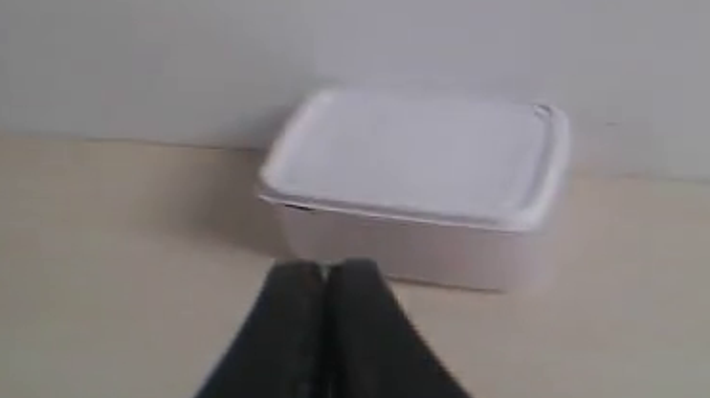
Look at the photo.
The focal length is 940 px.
Based on the photo, the length of the white container is estimated at 8.0 in.
Looking through the camera, the white container is about 25.1 in away.
